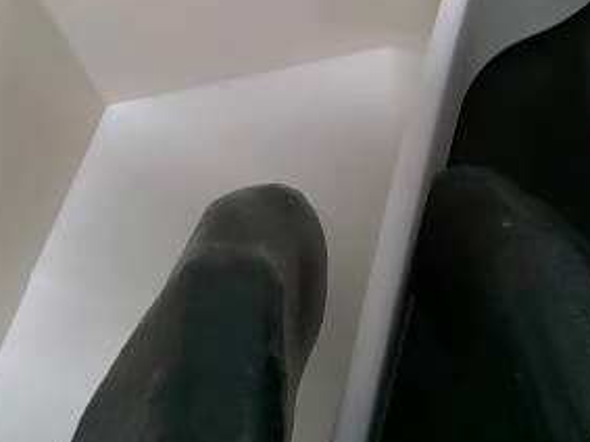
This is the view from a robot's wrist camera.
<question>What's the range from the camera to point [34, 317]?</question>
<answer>13.1 cm</answer>
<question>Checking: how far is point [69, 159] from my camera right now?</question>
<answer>13.8 cm</answer>
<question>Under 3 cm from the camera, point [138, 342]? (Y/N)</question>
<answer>N</answer>
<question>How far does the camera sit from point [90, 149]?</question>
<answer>14.2 cm</answer>
